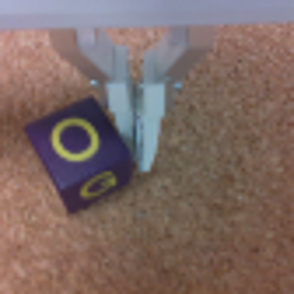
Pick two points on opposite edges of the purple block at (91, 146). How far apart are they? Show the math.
Real span ~ 3.2 cm
Endpoints: (47, 171), (118, 132)
Apparent span = sqrt((118 - 47)**2 + (171 - 132)**2) = 81 px
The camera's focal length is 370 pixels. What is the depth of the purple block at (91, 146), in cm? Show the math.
Depth = focal length * real span / apparent span = 370 * 3.2 / 81 = 14.6 cm
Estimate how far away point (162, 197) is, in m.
0.184
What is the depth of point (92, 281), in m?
0.166
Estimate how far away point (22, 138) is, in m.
0.194
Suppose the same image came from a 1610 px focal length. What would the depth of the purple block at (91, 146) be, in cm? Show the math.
Depth = focal length * real span / apparent span = 1610 * 3.2 / 81 = 63.6 cm
